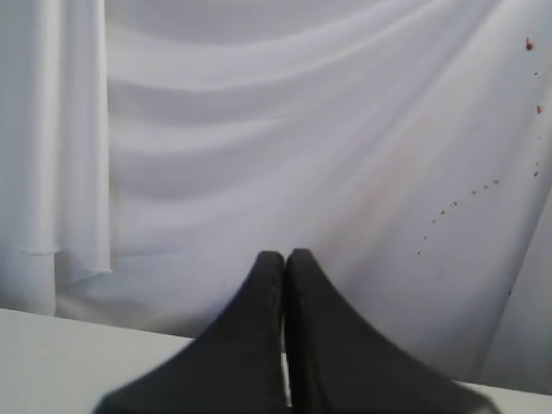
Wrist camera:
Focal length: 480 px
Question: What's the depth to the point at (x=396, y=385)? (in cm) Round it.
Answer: 6 cm

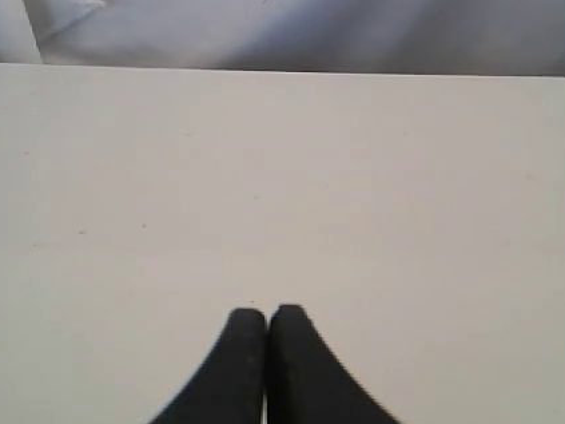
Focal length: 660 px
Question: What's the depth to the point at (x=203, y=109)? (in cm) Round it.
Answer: 61 cm

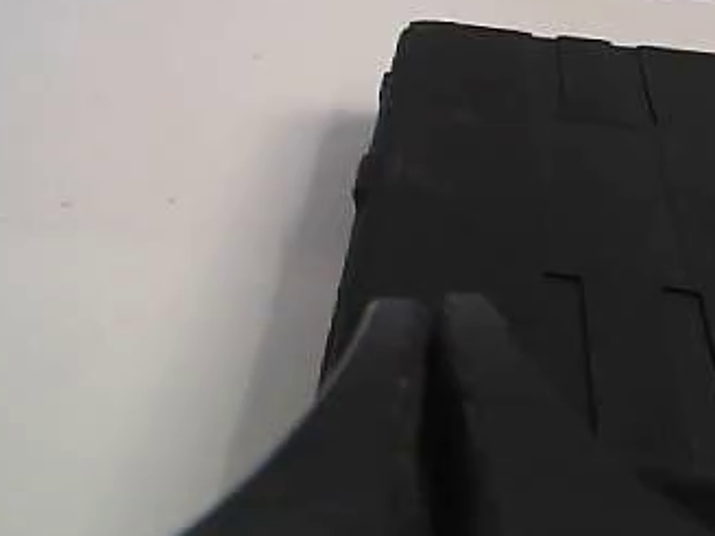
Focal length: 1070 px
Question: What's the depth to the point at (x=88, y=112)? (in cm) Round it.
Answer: 51 cm

